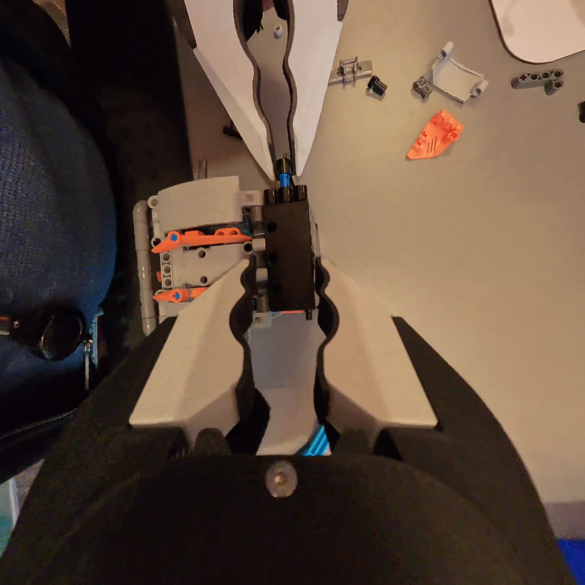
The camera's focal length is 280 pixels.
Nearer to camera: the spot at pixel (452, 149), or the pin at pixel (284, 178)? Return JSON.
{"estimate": "pin at pixel (284, 178)"}
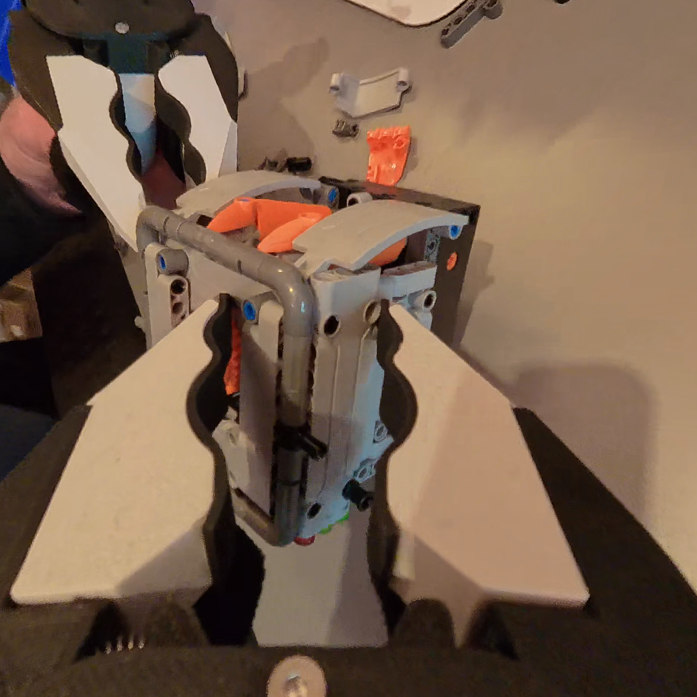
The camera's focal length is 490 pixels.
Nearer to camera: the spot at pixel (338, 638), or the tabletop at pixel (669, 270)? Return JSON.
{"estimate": "tabletop at pixel (669, 270)"}
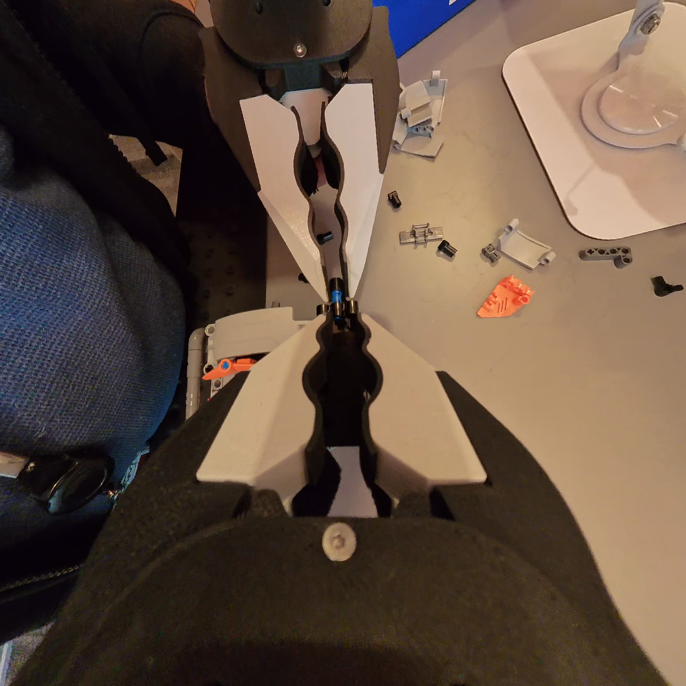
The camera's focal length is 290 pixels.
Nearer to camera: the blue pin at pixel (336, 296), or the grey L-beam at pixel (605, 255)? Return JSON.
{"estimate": "blue pin"}
